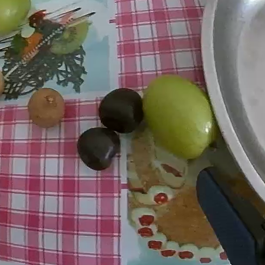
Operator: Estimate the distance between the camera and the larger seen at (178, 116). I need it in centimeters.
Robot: About 13.9 centimetres.
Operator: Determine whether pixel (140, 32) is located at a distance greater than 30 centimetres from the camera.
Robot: No.
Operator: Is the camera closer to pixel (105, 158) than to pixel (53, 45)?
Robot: Yes.
